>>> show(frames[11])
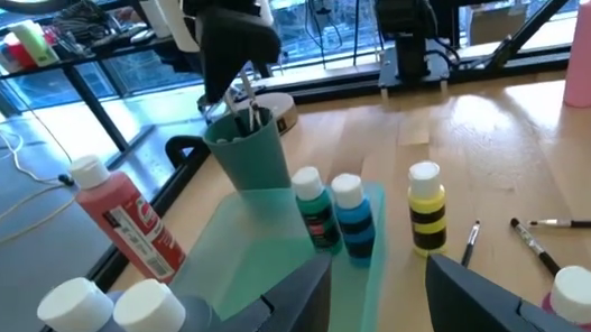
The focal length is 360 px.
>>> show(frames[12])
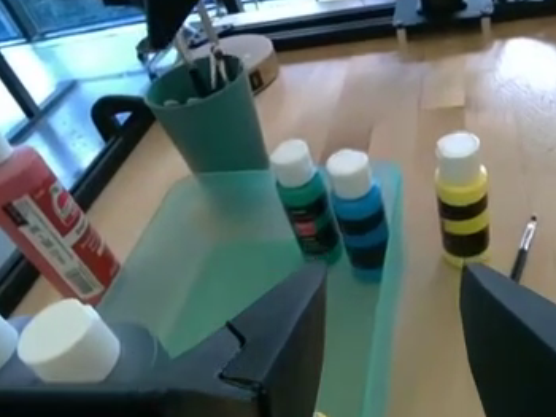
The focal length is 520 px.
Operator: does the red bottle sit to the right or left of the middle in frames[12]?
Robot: Left
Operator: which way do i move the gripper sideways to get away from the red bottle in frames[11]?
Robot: Right
